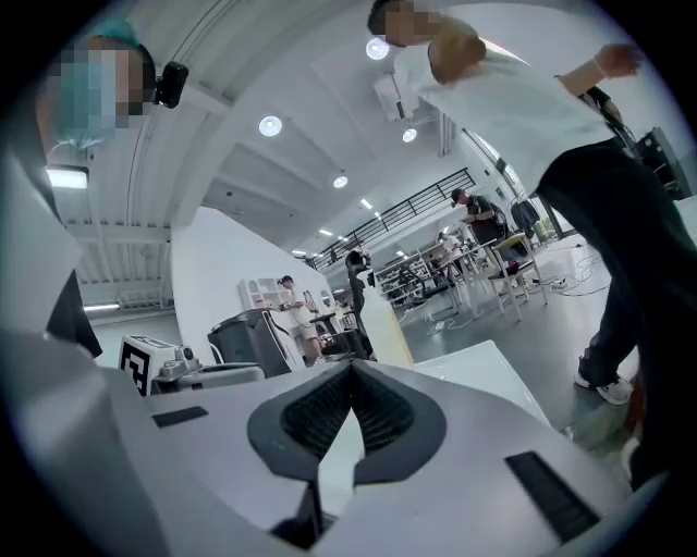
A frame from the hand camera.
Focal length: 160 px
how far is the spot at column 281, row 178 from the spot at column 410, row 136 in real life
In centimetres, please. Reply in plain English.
The Euclidean distance from the spot at column 410, row 136 to the spot at column 281, row 178 measures 461.5 centimetres.
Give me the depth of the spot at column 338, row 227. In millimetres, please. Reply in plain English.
Measured from the camera, the spot at column 338, row 227 is 7134 millimetres away.
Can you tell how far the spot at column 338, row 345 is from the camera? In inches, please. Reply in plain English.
The spot at column 338, row 345 sits 51.3 inches from the camera.
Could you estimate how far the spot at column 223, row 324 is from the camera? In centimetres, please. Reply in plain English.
The range from the camera to the spot at column 223, row 324 is 136.6 centimetres.
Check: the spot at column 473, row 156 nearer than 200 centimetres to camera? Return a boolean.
False
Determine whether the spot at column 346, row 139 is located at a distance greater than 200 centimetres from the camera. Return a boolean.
True
